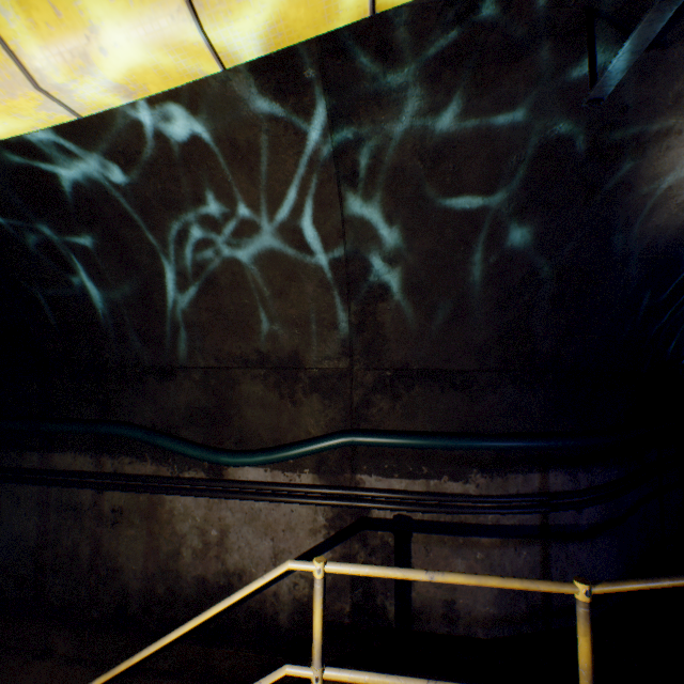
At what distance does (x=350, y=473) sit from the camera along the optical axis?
313 centimetres

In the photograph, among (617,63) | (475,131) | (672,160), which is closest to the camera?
(617,63)

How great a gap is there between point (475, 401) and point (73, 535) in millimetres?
4188

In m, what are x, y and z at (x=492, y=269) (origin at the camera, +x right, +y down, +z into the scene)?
(1.16, -0.56, 2.64)

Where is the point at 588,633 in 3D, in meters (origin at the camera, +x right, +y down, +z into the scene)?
(1.12, 1.32, 1.55)

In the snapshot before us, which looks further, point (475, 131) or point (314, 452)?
point (314, 452)

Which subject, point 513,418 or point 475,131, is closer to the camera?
point 475,131

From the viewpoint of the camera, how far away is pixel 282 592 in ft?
10.3

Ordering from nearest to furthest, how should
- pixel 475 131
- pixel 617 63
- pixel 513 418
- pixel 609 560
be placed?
pixel 617 63 < pixel 475 131 < pixel 513 418 < pixel 609 560

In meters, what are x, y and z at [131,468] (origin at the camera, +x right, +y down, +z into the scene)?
(-2.11, 1.27, 3.44)

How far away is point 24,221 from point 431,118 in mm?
3274

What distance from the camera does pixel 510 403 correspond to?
3.01m

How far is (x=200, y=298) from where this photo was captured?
3088 mm

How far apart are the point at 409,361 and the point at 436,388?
1.09 feet

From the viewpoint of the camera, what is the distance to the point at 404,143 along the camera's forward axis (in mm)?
2111

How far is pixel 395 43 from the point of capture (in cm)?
167

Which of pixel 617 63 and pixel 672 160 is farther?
pixel 672 160

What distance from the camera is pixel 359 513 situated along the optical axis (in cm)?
309

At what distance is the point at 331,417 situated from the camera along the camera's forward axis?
3.16 metres

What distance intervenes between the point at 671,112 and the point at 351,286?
2190 mm

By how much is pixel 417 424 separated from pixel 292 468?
1233 mm

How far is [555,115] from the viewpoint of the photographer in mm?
1930

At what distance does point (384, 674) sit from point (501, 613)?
1.82 meters
